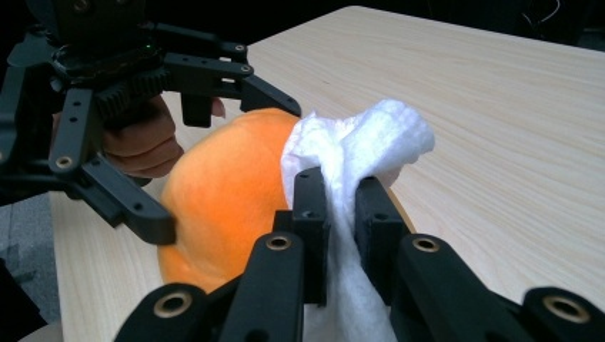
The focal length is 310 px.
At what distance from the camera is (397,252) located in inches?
2.94

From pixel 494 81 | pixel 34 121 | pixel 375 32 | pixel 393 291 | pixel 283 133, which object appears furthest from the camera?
pixel 375 32

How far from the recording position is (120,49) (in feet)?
0.540

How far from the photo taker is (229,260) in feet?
0.324

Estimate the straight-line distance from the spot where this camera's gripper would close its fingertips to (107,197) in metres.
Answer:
0.090

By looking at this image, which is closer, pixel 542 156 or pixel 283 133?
pixel 283 133

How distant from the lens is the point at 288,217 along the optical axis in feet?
0.296

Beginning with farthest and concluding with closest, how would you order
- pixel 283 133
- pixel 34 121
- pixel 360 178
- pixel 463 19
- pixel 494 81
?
1. pixel 463 19
2. pixel 494 81
3. pixel 34 121
4. pixel 283 133
5. pixel 360 178

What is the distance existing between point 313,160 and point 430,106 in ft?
0.942

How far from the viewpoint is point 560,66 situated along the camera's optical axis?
14.17 inches

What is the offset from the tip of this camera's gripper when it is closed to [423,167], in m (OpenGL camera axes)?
(0.098, 0.010, -0.162)

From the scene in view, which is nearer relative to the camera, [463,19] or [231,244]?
[231,244]

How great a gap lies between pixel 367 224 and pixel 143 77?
149mm

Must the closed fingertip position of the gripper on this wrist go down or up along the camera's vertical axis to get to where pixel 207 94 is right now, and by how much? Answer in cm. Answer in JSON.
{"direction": "up", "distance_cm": 5.2}

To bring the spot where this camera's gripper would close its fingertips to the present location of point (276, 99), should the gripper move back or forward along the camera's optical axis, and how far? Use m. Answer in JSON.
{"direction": "forward", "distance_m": 0.062}

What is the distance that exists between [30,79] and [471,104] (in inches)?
14.28

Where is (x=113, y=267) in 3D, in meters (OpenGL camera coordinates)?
(-0.151, -0.077, -0.246)

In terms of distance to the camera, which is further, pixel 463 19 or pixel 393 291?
pixel 463 19

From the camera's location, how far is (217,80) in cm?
18.3

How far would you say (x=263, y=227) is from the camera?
0.325 feet

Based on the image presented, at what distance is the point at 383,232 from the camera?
0.074 metres

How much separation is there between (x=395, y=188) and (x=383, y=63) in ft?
0.792

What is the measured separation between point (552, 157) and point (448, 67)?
184 mm

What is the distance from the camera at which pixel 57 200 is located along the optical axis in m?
0.319

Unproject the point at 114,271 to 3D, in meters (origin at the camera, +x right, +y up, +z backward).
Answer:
(-0.148, -0.079, -0.243)

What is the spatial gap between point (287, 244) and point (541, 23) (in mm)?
1843

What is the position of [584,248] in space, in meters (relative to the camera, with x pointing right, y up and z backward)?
(0.182, -0.050, -0.199)
